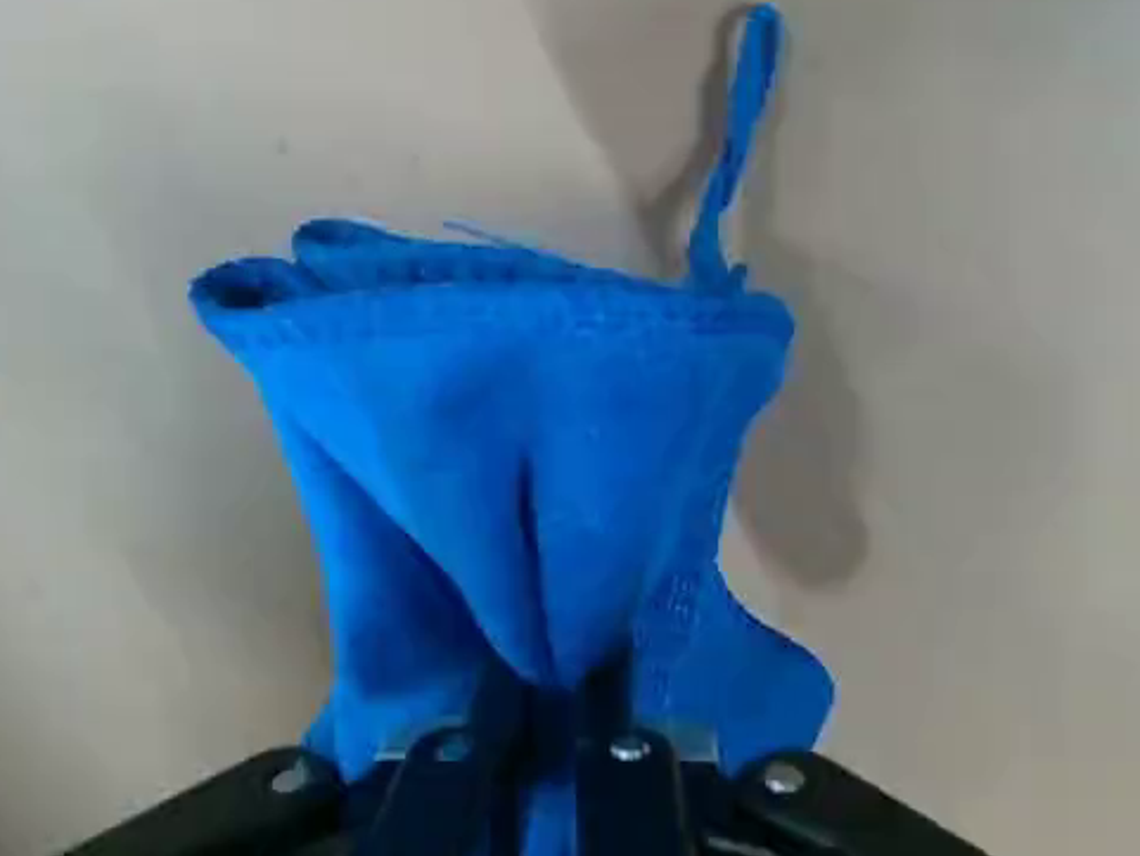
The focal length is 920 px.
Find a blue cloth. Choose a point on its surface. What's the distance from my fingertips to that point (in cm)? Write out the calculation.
Where the fingertips would meet: pixel (566, 669), depth ≈ 15.6 cm
Blue cloth: pixel (510, 425), depth ≈ 12.9 cm
Forward = object depth − fingertip depth = 12.9 − 15.6 = -2.7 cm
Right of the fingertips ≈ -0.6 cm
Down from the fingertips ≈ -4.4 cm
Distance = √(forward² + right² + down²) = √((-2.7)² + (-0.6)² + (-4.4)²) = 5.2 cm
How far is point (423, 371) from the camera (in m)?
0.125
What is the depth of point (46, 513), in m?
0.266
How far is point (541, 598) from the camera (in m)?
0.136
